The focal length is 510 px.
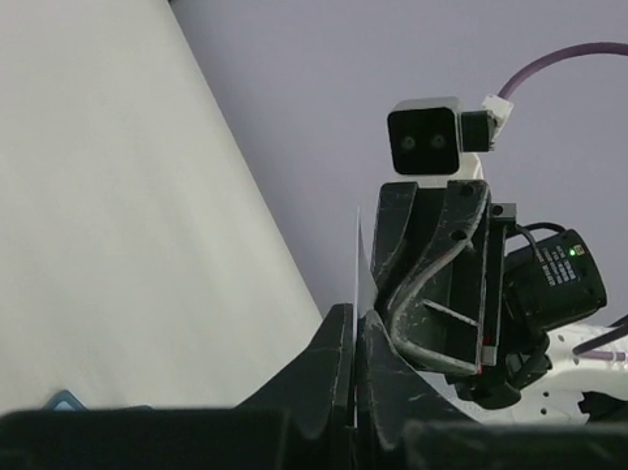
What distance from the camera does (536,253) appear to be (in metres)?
0.322

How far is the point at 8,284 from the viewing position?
0.404 metres

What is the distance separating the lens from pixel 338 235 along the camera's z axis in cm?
89.2

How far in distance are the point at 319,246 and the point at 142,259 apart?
40.6 centimetres

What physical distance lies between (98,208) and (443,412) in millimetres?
540

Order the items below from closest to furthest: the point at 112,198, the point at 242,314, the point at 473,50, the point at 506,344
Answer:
the point at 506,344 < the point at 112,198 < the point at 242,314 < the point at 473,50

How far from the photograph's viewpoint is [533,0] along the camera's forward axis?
0.738 meters

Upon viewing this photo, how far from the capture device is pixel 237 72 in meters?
0.912

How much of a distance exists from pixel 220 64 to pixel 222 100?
0.063 m

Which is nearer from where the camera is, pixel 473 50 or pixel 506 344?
pixel 506 344

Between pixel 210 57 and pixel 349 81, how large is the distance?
261 mm

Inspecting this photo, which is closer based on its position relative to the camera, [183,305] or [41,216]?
[41,216]

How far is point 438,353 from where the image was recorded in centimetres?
22.6

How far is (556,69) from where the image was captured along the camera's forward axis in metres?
0.739

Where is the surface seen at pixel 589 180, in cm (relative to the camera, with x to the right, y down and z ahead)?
(41.5, -8.3, 74.1)

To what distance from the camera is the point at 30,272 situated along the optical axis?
1.393ft

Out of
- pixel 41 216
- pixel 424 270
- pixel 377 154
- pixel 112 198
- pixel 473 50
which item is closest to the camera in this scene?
pixel 424 270

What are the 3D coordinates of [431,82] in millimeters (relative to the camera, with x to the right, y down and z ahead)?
(187, -241, 804)

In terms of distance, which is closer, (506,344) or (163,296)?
(506,344)

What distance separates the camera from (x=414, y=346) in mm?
201

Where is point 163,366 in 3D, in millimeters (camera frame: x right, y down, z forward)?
(-147, 130, 505)

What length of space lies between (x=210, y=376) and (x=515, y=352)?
0.334 m

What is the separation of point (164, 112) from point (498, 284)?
0.577 meters
